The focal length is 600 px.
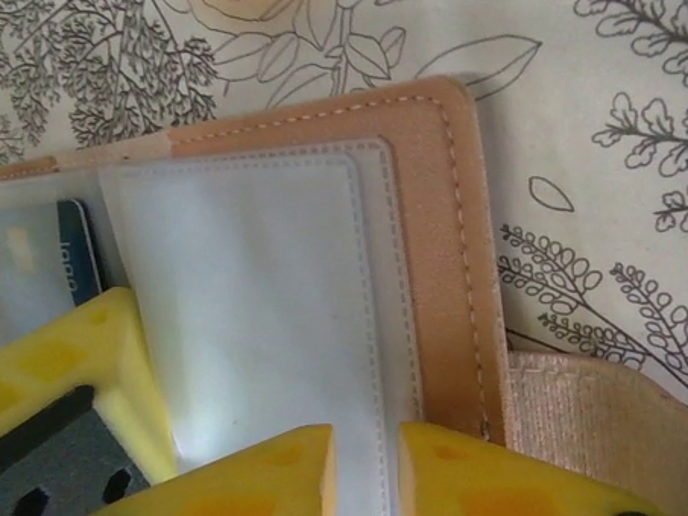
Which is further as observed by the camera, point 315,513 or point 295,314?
point 295,314

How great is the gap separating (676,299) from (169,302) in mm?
92

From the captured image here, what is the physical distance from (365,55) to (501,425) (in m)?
0.061

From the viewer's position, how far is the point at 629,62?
71mm

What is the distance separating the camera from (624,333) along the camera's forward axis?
0.263 feet

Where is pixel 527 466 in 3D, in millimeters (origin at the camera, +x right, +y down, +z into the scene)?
(23, 26, 75)

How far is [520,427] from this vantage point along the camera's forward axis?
9.4 centimetres

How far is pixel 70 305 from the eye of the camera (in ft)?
0.451

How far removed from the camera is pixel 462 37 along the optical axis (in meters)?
0.082

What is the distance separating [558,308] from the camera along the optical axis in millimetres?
85

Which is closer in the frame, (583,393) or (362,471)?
(583,393)

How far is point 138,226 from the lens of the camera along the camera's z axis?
12.2 cm

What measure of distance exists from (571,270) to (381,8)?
0.156 feet

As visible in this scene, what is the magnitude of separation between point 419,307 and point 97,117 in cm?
8.6

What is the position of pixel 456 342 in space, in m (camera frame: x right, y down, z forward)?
(0.017, 0.013, 0.091)

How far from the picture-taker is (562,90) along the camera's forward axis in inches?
3.00

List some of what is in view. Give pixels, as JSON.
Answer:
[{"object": "clear sleeve", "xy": [265, 304]}]

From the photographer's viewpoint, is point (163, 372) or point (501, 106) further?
point (163, 372)
